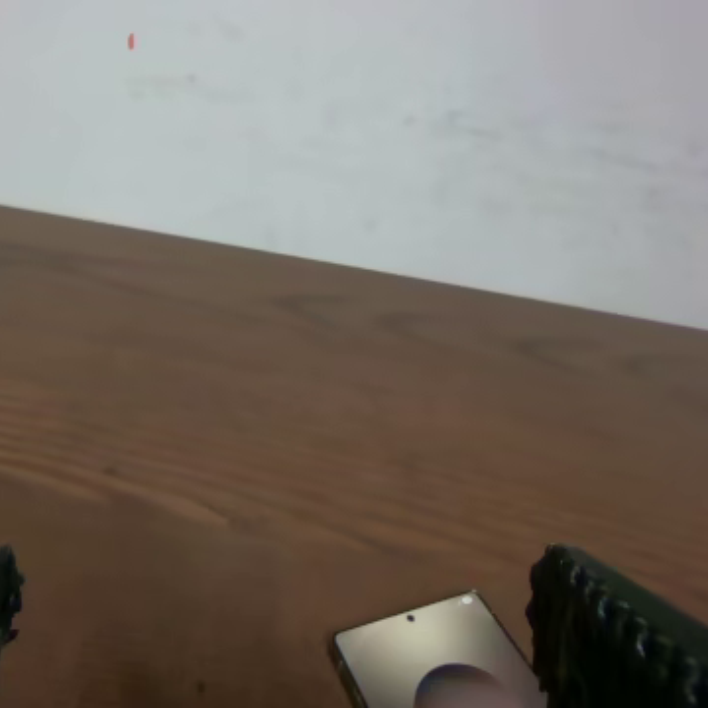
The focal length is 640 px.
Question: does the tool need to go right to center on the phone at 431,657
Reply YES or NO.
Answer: YES.

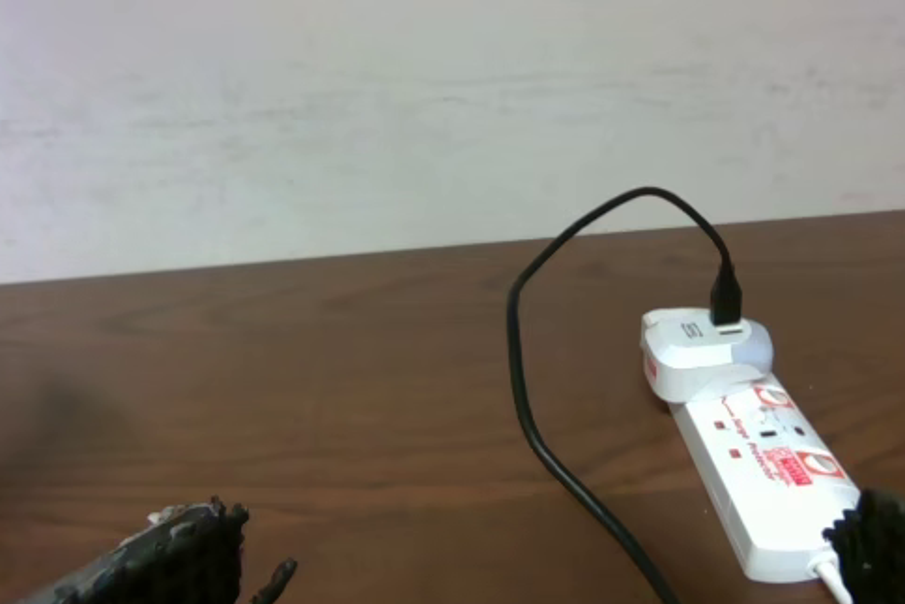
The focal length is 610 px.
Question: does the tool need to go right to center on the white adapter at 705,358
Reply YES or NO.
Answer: YES.

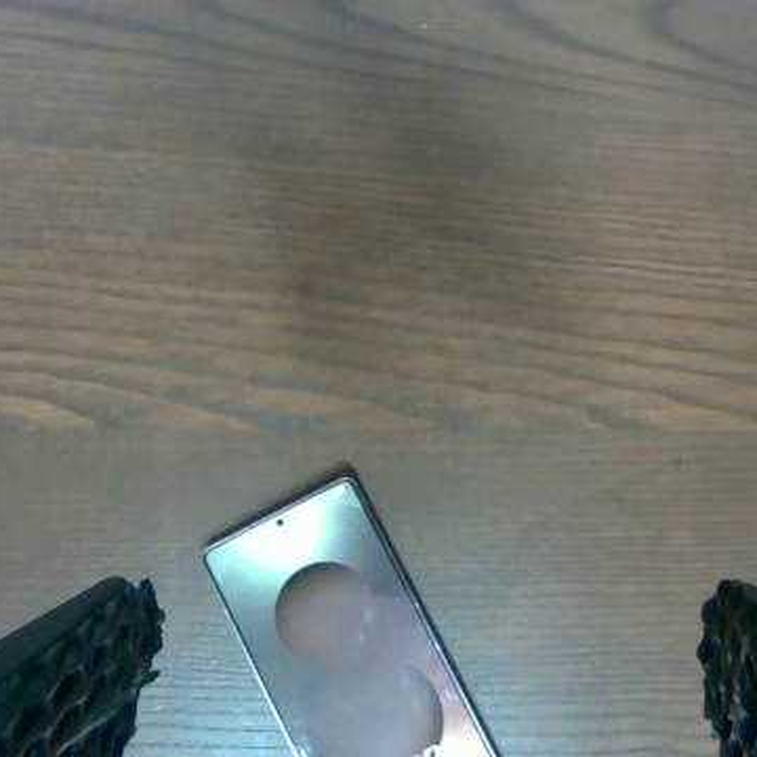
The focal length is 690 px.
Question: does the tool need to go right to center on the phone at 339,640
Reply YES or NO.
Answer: NO.

